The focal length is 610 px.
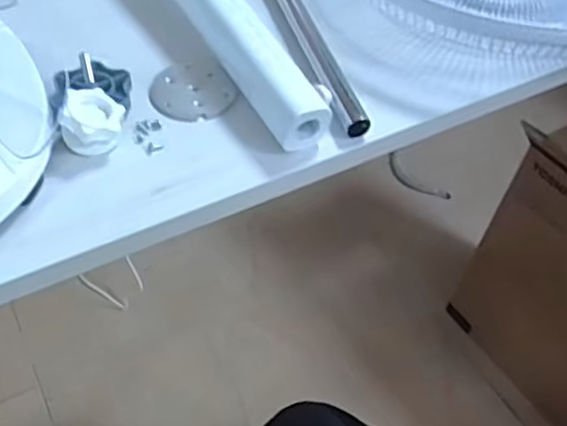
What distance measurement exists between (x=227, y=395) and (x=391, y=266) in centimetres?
44.5

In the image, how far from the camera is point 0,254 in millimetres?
471

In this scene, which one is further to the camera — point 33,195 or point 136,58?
point 136,58

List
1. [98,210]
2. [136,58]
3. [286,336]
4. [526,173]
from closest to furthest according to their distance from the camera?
[98,210]
[136,58]
[526,173]
[286,336]

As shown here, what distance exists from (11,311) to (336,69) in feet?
3.083

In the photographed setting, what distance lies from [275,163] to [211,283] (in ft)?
2.454

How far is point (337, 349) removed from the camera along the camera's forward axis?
1.283m

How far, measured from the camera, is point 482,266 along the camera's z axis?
1161 mm

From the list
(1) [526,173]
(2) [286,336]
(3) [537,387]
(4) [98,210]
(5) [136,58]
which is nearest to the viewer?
(4) [98,210]

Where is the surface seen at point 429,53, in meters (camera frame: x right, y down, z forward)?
(0.146, -0.160, 0.638)

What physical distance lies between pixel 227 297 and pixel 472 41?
31.80 inches

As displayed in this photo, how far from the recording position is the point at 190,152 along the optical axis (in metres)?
0.541

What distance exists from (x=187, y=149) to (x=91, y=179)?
88 millimetres

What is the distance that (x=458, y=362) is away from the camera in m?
1.244

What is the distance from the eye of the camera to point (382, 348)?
1.282m

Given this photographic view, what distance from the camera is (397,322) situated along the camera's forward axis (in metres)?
1.296

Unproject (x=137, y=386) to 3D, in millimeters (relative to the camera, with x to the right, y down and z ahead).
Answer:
(-260, 308, 1046)

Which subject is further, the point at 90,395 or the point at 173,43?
the point at 90,395

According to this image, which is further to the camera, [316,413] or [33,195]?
[316,413]

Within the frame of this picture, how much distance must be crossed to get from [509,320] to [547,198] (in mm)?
284

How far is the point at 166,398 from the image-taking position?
3.498 feet

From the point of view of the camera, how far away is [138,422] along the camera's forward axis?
1.038m

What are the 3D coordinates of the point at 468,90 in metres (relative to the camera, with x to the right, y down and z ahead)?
(0.182, -0.120, 0.626)
